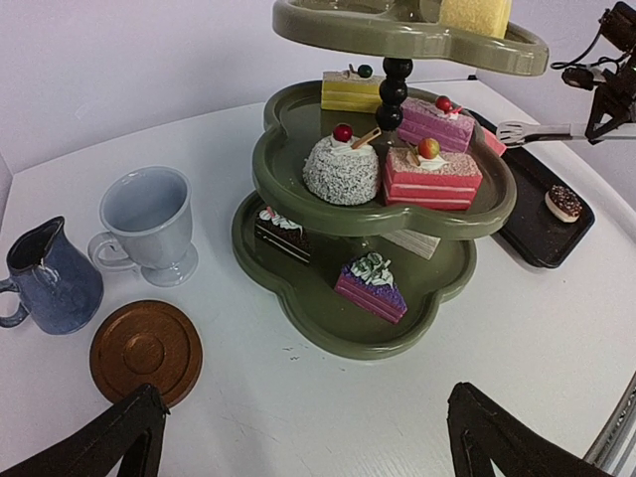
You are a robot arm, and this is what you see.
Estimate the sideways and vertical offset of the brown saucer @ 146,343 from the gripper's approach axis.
left by 14.9 centimeters / down by 12.2 centimeters
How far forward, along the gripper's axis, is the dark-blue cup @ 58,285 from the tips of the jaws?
14.2 centimeters
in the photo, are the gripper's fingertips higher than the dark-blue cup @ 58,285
no
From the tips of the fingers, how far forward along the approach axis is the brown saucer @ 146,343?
14.3 centimeters
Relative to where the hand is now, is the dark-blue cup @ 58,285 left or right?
left
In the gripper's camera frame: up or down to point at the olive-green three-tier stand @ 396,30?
up
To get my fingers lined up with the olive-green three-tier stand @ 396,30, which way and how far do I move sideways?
right by 4.2 centimeters
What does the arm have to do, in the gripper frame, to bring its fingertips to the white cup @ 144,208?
left by 16.5 centimeters / down by 2.3 centimeters / forward by 22.9 centimeters
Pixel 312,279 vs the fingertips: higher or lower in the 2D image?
higher
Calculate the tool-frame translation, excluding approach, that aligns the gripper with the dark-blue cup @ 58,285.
left by 23.1 centimeters / down by 6.3 centimeters
